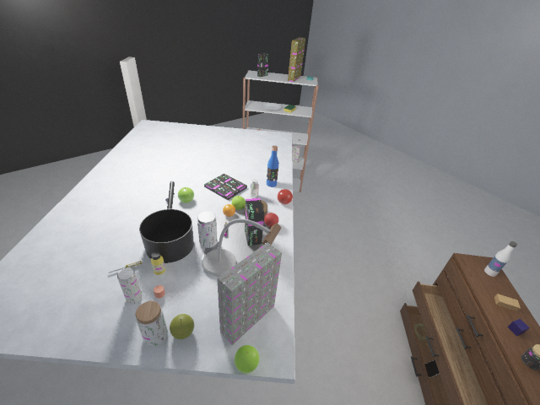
In this picture, how far from the camera is the jar at (207,229)? Round it. Approximately 118 centimeters
In this picture, how far from the camera is the surface at (238,246)? Round it. Approximately 127 centimeters
In this picture, how far from the camera is the box at (256,216)? Round it. Approximately 118 centimeters
In this picture, how far from the camera is the pot at (167,231)? Round it. Approximately 130 centimeters
In this picture, how far from the camera is the surface at (235,227)? Round it. Approximately 136 centimeters
In this picture, how far from the camera is the surface at (253,201)? Round it. Approximately 123 centimeters
distance from camera to the surface at (467,324)? Round it. Approximately 156 centimeters
